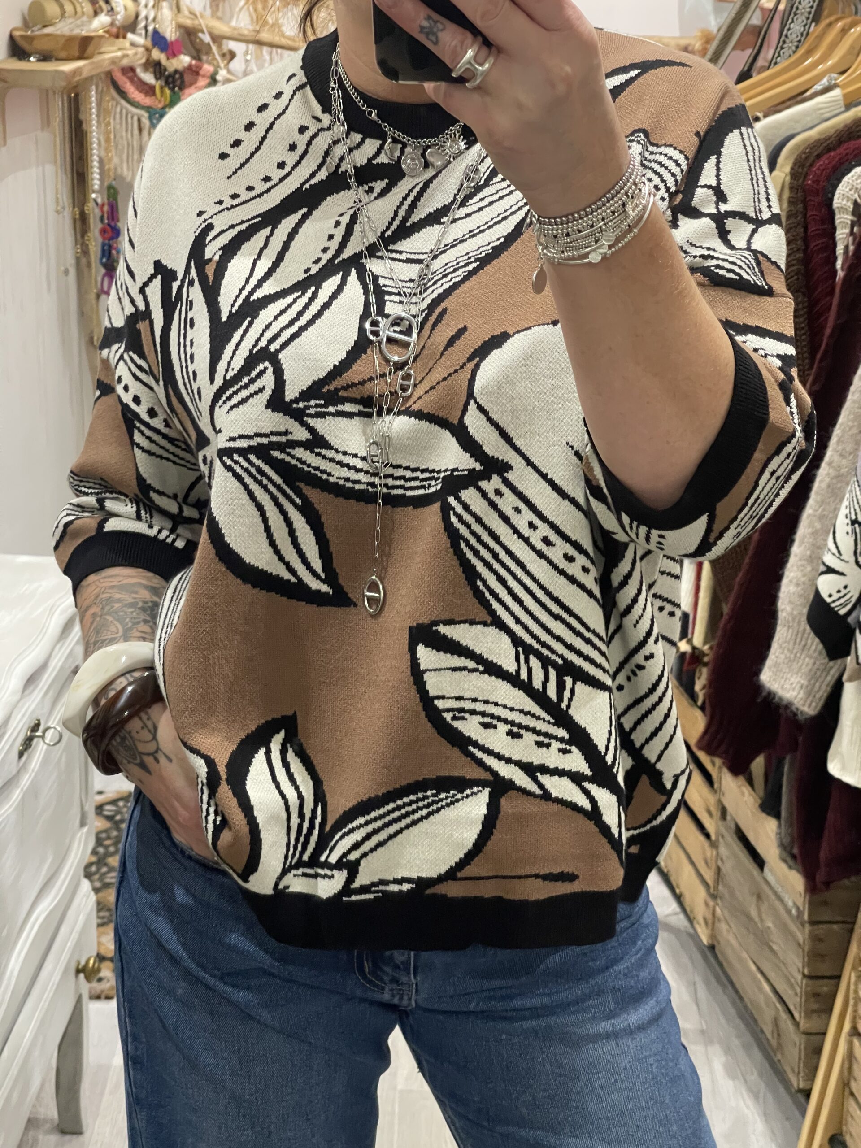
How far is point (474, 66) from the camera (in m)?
1.16
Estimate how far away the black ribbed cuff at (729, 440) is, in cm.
136.0
